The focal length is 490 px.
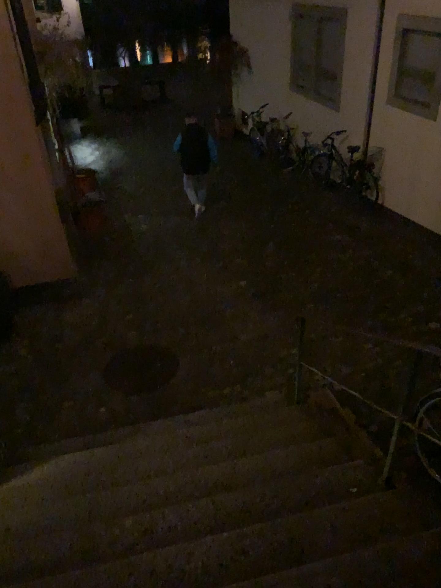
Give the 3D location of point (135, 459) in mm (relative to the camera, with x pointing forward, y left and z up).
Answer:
(3197, 552, -1129)

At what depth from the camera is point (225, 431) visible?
346 cm

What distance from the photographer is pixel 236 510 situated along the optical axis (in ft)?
7.90

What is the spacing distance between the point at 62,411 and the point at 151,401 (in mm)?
759

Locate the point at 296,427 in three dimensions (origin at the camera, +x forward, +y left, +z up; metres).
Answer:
(3.36, -0.53, -0.96)

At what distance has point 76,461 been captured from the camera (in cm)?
332

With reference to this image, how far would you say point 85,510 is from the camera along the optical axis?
2.63 m

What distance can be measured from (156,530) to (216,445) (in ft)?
3.14

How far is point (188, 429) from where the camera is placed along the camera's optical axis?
3594 mm

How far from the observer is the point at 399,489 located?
2.41 meters

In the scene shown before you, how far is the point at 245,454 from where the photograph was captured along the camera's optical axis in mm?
3020

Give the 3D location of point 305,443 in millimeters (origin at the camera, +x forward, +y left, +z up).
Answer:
(3059, -541, -979)

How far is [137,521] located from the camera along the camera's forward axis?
242cm

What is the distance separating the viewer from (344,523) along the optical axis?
7.08ft

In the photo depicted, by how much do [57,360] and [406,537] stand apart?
3610mm
